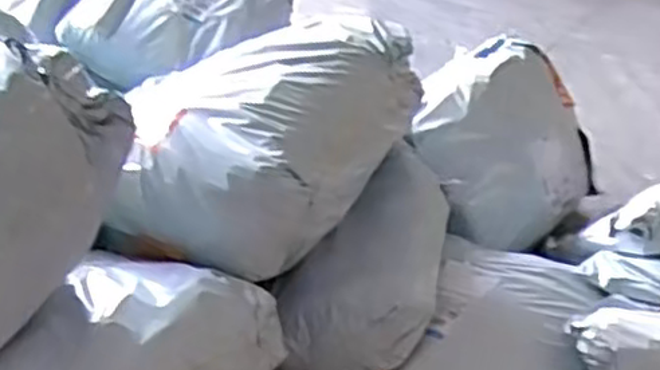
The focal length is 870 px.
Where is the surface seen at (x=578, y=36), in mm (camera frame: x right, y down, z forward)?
(562, -334, 2008)

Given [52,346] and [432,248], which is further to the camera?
[432,248]

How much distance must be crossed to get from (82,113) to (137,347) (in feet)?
0.65

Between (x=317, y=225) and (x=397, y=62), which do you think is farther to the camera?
(x=397, y=62)

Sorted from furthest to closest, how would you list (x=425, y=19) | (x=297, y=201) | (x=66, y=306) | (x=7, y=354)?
(x=425, y=19)
(x=297, y=201)
(x=66, y=306)
(x=7, y=354)

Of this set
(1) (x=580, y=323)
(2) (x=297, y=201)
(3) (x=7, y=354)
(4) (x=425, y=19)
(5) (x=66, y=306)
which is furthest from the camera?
(4) (x=425, y=19)

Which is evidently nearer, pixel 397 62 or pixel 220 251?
pixel 220 251

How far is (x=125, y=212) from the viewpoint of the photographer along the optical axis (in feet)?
2.80

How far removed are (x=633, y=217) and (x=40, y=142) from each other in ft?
2.28

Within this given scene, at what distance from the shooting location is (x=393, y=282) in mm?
906

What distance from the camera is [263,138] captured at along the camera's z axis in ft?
2.66

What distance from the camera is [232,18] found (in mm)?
1376

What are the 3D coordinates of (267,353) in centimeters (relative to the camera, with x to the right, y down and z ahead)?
(-5.8, 15.8, 80.8)

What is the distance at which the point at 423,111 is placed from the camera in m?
1.19

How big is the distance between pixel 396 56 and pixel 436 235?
0.21 metres

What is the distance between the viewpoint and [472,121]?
3.903ft

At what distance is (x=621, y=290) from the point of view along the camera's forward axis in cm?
100.3

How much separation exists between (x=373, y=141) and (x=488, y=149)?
0.954 feet

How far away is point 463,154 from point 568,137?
23.5 centimetres

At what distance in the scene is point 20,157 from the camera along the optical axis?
64.4 centimetres

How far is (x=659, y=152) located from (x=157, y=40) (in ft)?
3.05

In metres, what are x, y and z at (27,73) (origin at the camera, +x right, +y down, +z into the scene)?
(-0.237, -0.087, 0.685)

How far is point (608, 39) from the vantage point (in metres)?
2.02
